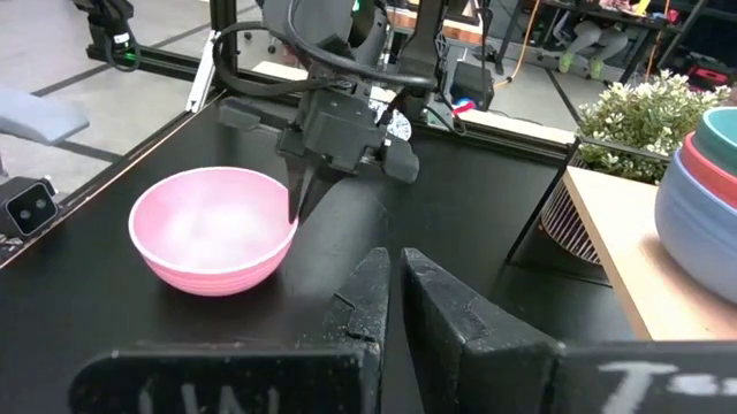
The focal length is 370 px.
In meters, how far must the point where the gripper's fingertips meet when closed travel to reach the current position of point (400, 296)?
0.326

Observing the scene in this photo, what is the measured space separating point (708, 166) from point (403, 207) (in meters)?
0.358

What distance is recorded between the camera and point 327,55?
24.6cm

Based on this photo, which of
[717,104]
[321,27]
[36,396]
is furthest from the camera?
[717,104]

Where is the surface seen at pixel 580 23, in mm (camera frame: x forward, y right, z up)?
(4275, 2475, 2148)

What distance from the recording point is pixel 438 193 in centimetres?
60.2

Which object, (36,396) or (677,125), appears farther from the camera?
(677,125)

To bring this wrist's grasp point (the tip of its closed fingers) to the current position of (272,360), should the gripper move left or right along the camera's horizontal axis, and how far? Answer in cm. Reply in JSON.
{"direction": "left", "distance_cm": 1.9}

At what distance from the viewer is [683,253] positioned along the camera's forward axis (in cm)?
27.1

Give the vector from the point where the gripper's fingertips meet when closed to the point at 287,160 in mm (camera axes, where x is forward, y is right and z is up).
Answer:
(219, -78, 62)

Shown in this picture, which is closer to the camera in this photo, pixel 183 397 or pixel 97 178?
pixel 183 397

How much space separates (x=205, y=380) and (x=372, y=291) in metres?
0.045

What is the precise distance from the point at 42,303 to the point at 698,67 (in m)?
5.660

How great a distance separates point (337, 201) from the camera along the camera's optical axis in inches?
21.37

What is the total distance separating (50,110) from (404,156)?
0.807 metres

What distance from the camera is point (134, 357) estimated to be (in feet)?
0.114

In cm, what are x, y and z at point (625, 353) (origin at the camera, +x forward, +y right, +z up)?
(3.8, 2.6, -1.4)

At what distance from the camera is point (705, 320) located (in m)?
0.248

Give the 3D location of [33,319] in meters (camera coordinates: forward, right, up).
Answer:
(0.334, -0.296, -0.097)

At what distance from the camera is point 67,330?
1.085 feet

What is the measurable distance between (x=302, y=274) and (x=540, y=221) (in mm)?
383

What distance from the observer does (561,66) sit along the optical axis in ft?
15.014

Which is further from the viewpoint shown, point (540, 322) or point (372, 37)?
point (540, 322)

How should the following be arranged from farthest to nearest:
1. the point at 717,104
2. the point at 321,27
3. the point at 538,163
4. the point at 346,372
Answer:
the point at 538,163 → the point at 717,104 → the point at 321,27 → the point at 346,372

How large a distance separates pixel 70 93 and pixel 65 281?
120.38 inches

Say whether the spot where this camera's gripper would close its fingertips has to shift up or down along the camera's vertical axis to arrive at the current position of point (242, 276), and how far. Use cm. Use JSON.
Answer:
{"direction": "down", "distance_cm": 4.0}

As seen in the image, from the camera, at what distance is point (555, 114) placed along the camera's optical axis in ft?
11.249
